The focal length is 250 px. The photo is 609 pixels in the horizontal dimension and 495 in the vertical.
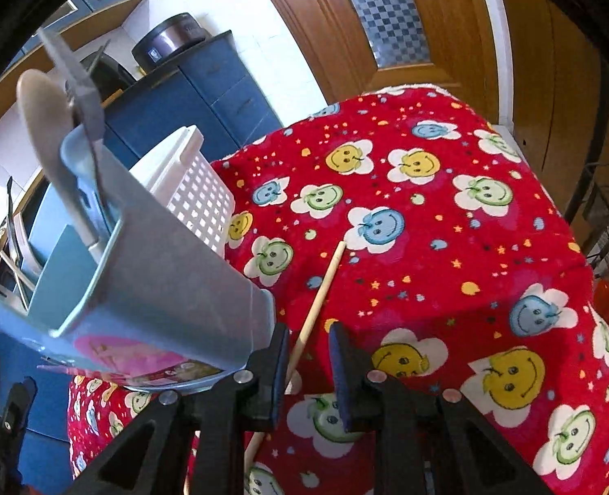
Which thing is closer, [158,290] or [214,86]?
[158,290]

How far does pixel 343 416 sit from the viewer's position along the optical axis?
0.218ft

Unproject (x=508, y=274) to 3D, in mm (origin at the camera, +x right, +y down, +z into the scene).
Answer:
(100, 11, 92)

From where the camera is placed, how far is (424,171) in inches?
5.88

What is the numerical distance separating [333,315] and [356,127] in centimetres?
16.3

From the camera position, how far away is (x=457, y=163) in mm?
140

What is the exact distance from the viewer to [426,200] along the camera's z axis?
138 millimetres

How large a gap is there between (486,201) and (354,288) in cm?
9.4

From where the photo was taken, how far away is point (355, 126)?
0.661ft

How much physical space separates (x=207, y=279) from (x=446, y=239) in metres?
0.122

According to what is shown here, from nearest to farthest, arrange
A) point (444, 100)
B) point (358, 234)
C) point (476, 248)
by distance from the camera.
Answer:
point (476, 248), point (358, 234), point (444, 100)

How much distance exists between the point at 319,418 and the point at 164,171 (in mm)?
164

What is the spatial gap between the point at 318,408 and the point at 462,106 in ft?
0.841

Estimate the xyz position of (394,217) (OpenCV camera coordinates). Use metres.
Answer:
(0.054, -0.019, 0.143)

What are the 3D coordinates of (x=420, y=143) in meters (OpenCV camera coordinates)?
(0.086, -0.079, 0.162)

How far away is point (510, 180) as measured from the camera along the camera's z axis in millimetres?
114

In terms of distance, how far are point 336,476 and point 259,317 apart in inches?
3.60

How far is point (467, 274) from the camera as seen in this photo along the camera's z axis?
103 millimetres

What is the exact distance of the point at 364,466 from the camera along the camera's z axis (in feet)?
0.220

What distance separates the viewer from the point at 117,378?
103 mm

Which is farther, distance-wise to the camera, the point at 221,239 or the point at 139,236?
the point at 221,239

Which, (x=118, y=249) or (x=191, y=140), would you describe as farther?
(x=191, y=140)

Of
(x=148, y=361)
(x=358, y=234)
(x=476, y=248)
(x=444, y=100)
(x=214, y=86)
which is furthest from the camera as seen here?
(x=214, y=86)
